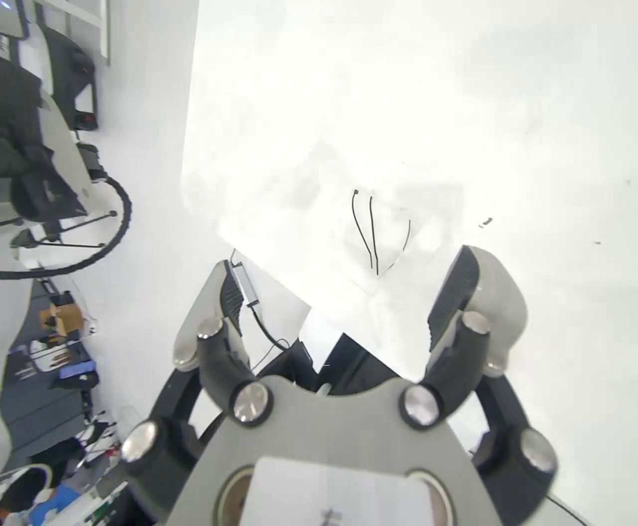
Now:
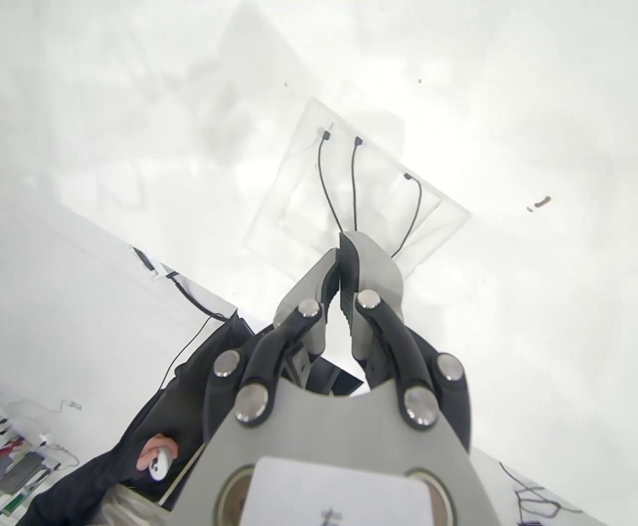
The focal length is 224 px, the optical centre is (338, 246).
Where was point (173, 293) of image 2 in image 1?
[249, 321]
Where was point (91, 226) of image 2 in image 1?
[205, 264]
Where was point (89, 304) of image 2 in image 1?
hidden
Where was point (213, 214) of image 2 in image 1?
[292, 239]
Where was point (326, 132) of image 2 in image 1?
[355, 190]
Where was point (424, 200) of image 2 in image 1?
[413, 226]
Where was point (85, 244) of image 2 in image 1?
[198, 277]
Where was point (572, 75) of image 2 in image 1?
[483, 153]
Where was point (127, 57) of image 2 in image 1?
[264, 164]
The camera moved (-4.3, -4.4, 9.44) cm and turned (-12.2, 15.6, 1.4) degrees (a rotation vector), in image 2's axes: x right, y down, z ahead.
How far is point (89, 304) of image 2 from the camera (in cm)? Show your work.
Same point in image 1: hidden, so can't triangulate
Depth by eye ~ 143.3 cm
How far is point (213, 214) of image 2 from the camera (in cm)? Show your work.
Same point in image 1: (292, 239)
Lens distortion: small
With the camera's turn undone = (292, 239) rotated by (12.2, -15.6, -1.4) degrees = (219, 189)
Disparity in y = 189 - 214 = -25 px
Pixels from centre = 189 - 246 = -57 px
Depth = (focal length * move down - pixels from centre * move ahead) / disparity = (224 * (-4.4) - (-57) * 9.44) / (-25) = (-985.6 - (-538.08)) / (-25) = -447.52 / (-25) = 17.9 cm
